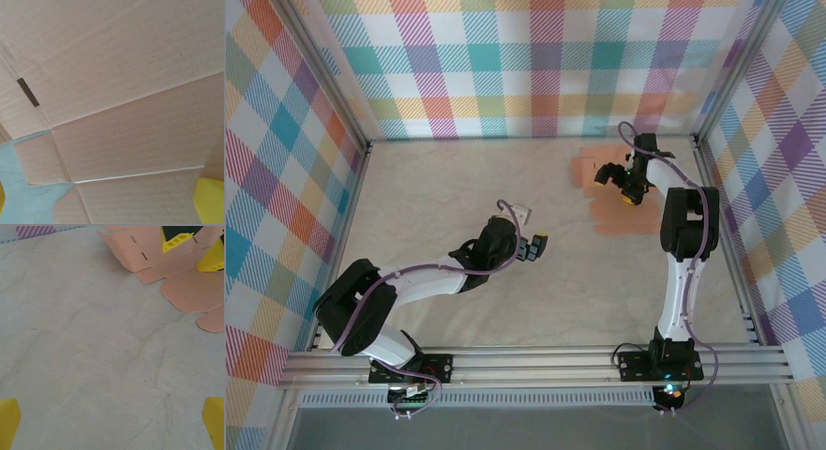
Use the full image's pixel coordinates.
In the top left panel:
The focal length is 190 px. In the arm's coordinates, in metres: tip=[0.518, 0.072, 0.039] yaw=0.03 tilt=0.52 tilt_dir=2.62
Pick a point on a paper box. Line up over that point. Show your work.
Paper box: at (136, 73)
Spot straight below the gripper: (116, 168)
Offset right in the picture ≈ 0.012 m
Offset up in the picture ≈ 0.056 m
Picture right, in the arm's axes = (cos(yaw), sin(yaw)) = (cos(0.03), sin(0.03)) = (1.000, 0.030)
Picture up, in the arm's axes = (-sin(yaw), cos(yaw)) = (-0.030, 1.000)
Move = offset right × picture right + offset up × picture up = 0.012 × (1.000, 0.030) + 0.056 × (-0.030, 1.000) = (0.010, 0.056) m
Goal = tip + move = (0.518, 0.072) + (0.010, 0.056) = (0.528, 0.128) m
Distance to move = √(0.010² + 0.056²) = 0.057 m
Lined up already (within 0.02 m)? 0.057 ≥ 0.02, so no
